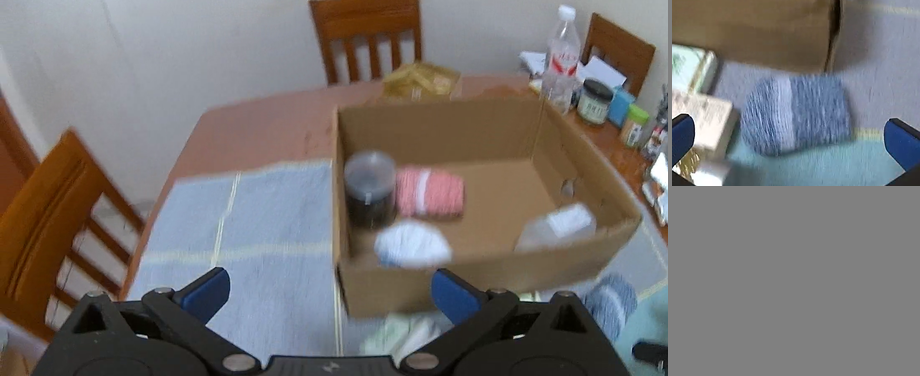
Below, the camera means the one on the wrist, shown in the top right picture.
What is the Euclidean distance between the green-printed box at (680, 66) and the rolled blue knit cloth at (797, 114)?
a. 7.0 cm
b. 11.5 cm
-> b.
How much length does the rolled blue knit cloth at (797, 114) have?
a. 7.9 cm
b. 3.8 cm
c. 5.5 cm
d. 11.5 cm
-> a.
With the gripper opened to 12 cm, will the rolled blue knit cloth at (797, 114) fit between the fingers?
a. Yes
b. No
-> a.
Which one's further back, the tablecloth at (903, 25) or the green-printed box at (680, 66)?
a. the green-printed box
b. the tablecloth
-> b.
What's the camera depth reading for the rolled blue knit cloth at (797, 114)?
a. 19.6 cm
b. 31.8 cm
-> a.
